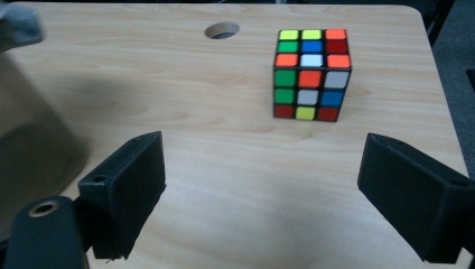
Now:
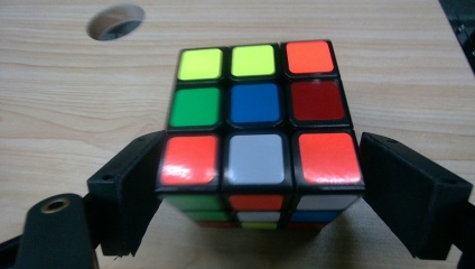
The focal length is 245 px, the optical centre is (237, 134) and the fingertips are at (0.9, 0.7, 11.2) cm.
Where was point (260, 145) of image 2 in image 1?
[313, 57]
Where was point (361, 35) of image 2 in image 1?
[372, 44]
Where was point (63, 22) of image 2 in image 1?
[189, 29]
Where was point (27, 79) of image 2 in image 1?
[172, 54]
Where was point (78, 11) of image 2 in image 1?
[198, 24]
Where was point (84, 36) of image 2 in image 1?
[203, 36]
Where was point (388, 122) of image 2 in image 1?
[380, 84]
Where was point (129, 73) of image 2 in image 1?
[231, 54]
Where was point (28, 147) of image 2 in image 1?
[179, 83]
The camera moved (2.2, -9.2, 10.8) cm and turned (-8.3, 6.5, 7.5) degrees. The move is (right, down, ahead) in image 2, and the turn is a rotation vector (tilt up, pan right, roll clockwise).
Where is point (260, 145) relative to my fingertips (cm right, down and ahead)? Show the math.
Same point in image 1: (313, 57)
Lens distortion: small
With the camera's turn undone = (313, 57) rotated by (8.3, -6.5, -7.5) degrees = (274, 11)
Shift in y = 11 - 145 = -134 px
Pixels from centre = 11 - 134 = -123 px
Depth = (focal length * move down - pixels from centre * move ahead) / shift = (245 * (-9.2) - (-123) * 10.8) / (-134) = (-2254 - (-1328.4)) / (-134) = -925.6 / (-134) = 6.9 cm
Right of the camera = (x - centre x) * depth / focal length = (260 - 237) * 6.9 / 245 = 0.6 cm
Down from the camera = (y - centre y) * depth / focal length = (145 - 134) * 6.9 / 245 = 0.3 cm
From the fingertips = (right, down, depth) - fingertips = (0.6, 0.3, 6.9) - (0.9, 0.7, 11.2) = (-0.3, -0.4, -4.3) cm
Is that point where the fingertips would close? maybe
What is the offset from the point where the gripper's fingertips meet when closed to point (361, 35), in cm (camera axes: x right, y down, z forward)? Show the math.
Same point in image 1: (372, 44)
Lens distortion: small
With the camera's turn undone = (372, 44) rotated by (8.3, -6.5, -7.5) degrees = (331, -9)
Shift in y = -9 - 35 = -44 px
Pixels from centre = -9 - 134 = -143 px
Depth = (focal length * move down - pixels from centre * move ahead) / shift = (245 * (-9.2) - (-143) * 10.8) / (-44) = (-2254 - (-1544.4)) / (-44) = -709.6 / (-44) = 16.1 cm
Right of the camera ~ 8.3 cm
Down from the camera ~ -6.6 cm
From the fingertips = (right, down, depth) - fingertips = (8.3, -6.6, 16.1) - (0.9, 0.7, 11.2) = (7.4, -7.3, 4.9) cm
Is that point where the fingertips would close? no
